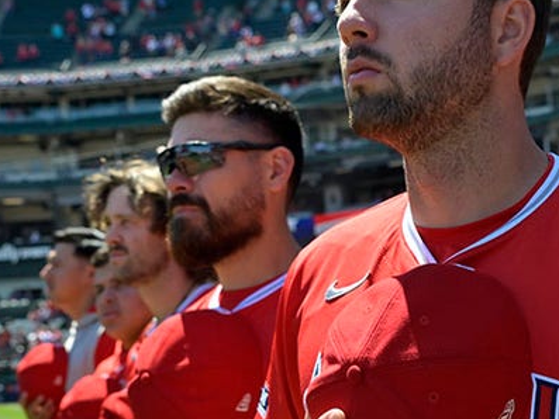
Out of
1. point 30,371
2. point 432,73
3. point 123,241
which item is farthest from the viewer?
point 30,371

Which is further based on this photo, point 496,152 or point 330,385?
point 496,152

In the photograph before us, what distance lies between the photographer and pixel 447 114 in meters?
1.60

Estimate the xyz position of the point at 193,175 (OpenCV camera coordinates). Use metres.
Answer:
(-0.24, -0.09, 3.00)

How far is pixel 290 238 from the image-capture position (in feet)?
9.90

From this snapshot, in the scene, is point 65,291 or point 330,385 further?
point 65,291

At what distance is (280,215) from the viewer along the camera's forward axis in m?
3.06

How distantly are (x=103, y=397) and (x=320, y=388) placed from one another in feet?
8.78

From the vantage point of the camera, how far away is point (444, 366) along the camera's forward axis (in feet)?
4.20

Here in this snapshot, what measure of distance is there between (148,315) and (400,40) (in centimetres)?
300

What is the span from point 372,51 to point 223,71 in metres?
41.6

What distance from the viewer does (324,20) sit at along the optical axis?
43.3m

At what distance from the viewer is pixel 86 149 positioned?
47.9 metres

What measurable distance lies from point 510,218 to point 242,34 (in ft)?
146

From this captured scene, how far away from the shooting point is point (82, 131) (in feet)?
151

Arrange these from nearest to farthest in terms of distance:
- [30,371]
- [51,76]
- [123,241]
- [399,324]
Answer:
[399,324] → [123,241] → [30,371] → [51,76]

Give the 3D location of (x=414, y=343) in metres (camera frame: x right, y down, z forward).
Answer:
(0.18, 0.17, 1.30)

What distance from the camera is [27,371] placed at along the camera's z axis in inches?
224

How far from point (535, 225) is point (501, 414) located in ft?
1.13

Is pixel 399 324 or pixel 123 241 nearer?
pixel 399 324

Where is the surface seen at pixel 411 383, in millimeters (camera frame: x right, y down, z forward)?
(171, 225, 1290)

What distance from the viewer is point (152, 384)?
251 cm

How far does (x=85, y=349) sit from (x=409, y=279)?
4.34 m
